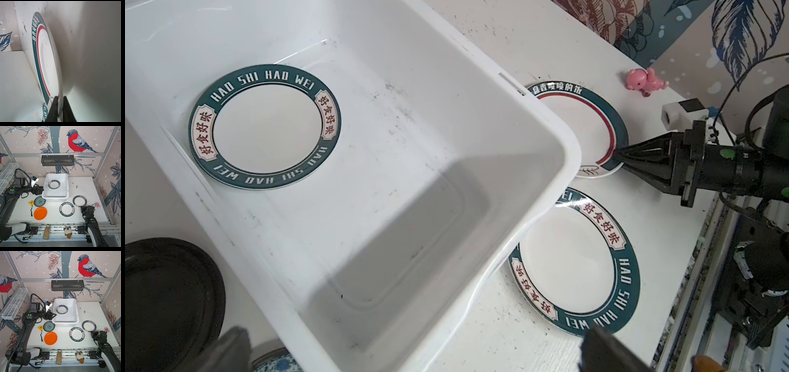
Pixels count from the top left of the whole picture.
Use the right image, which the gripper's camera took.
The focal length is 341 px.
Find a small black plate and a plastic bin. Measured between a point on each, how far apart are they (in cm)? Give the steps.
Small black plate: pixel (126, 333), depth ~ 32.0 cm
Plastic bin: pixel (258, 10), depth ~ 43.7 cm
Offset in the image plane ~ 33.8 cm
Depth offset = 43.7 - 32.0 = 11.7 cm
Distance = sqrt(offset in the image plane**2 + depth offset**2) = sqrt(33.8**2 + 11.7**2) = 35.8 cm
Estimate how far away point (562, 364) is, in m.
0.385
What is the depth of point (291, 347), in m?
0.226
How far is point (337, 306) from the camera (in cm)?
36.8
